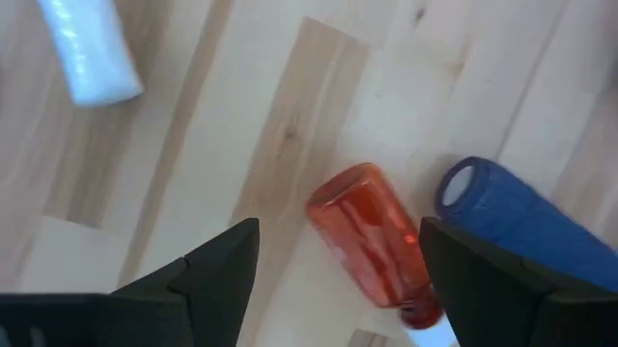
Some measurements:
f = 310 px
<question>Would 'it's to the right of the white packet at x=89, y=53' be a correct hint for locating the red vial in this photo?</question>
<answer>yes</answer>
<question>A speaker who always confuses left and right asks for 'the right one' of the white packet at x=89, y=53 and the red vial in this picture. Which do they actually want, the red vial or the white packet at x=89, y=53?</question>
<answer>the white packet</answer>
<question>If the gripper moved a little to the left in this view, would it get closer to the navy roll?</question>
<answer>no</answer>
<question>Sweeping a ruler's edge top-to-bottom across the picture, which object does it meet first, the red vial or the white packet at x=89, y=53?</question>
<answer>the white packet</answer>
